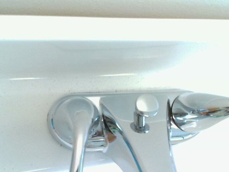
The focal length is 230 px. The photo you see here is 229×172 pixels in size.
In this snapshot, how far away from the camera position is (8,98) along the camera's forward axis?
0.634 ft

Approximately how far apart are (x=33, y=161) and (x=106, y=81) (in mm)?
89

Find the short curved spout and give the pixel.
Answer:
(150, 154)

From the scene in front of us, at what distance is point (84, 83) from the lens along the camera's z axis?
0.21 m

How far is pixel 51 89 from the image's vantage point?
0.665ft

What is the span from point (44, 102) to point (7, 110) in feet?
0.10

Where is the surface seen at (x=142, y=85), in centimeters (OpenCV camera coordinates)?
(2.7, -0.1, 22.5)

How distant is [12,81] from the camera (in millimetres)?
196

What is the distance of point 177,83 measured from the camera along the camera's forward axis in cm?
23.5

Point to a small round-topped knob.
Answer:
(146,105)

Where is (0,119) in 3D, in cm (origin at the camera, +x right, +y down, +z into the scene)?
(-9.0, 2.7, 18.9)

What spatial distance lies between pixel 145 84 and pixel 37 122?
0.10 metres

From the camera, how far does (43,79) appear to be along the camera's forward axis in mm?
203

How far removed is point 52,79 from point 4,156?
0.232ft

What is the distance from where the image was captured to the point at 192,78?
0.24 m

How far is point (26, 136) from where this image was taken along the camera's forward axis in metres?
0.19
